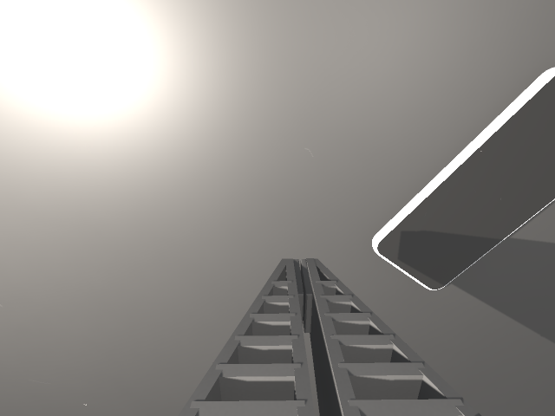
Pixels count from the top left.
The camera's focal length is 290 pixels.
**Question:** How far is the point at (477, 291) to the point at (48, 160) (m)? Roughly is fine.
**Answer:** Approximately 0.33 m.

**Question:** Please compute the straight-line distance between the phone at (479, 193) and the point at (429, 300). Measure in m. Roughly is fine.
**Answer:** Approximately 0.10 m.

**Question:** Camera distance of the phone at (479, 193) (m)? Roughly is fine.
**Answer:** Approximately 0.19 m.

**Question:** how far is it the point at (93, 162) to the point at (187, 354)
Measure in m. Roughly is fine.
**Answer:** Approximately 0.18 m.

